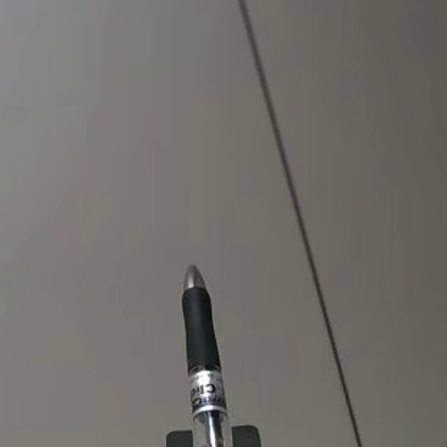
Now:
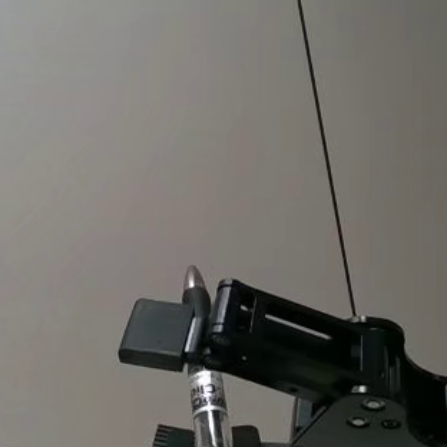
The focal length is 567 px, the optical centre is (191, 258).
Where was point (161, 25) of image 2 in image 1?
[91, 5]
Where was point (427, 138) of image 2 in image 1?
[378, 101]
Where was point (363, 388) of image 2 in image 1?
moved
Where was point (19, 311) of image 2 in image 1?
out of view
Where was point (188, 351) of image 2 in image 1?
moved
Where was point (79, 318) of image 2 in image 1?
[33, 317]
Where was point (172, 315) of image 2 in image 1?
moved
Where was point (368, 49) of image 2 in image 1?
[311, 15]
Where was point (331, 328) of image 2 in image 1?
moved
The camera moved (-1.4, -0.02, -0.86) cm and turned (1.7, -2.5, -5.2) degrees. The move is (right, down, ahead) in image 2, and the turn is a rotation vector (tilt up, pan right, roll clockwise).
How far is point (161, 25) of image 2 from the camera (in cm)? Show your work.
In image 1: (91, 5)
Lens distortion: small
Without the rotation = (91, 5) rotated by (-1.7, 2.5, 5.2) degrees = (139, 20)
Disparity in x = 139 - 161 = -22 px
Pixels from centre = 139 - 191 = -52 px
Depth = (focal length * move right - pixels from centre * move ahead) / disparity = (567 * (-1.4) - (-52) * (-0.86)) / (-22) = (-793.8 - 44.72) / (-22) = -838.52 / (-22) = 38.1 cm
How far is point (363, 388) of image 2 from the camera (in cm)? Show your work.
In image 1: it moved, so can't triangulate
Depth ~ 14.1 cm
